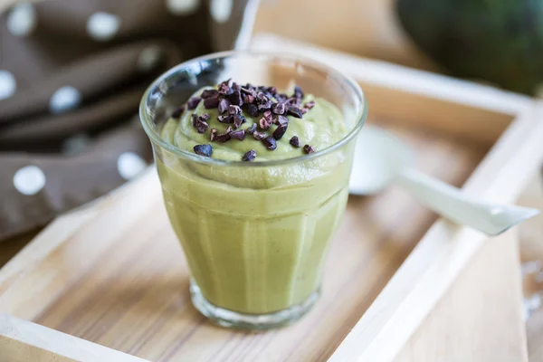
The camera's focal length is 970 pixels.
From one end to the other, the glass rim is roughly 8 centimeters.
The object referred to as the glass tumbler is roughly 10 centimeters long.
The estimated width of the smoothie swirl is 8 centimeters.
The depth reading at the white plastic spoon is 43 centimeters.
